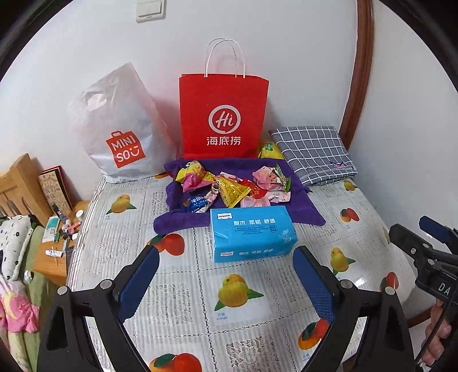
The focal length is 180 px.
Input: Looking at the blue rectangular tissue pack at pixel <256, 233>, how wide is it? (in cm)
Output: Approx. 9.9 cm
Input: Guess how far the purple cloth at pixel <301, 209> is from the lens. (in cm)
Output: Approx. 37.7 cm
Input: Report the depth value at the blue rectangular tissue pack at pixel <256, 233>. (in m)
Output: Approx. 0.300 m
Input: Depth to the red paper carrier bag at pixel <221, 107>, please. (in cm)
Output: Approx. 40.2 cm
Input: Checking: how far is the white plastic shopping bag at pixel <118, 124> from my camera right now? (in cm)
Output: Approx. 32.9 cm
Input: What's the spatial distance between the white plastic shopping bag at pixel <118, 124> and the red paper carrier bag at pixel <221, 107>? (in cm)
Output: Approx. 25.9 cm
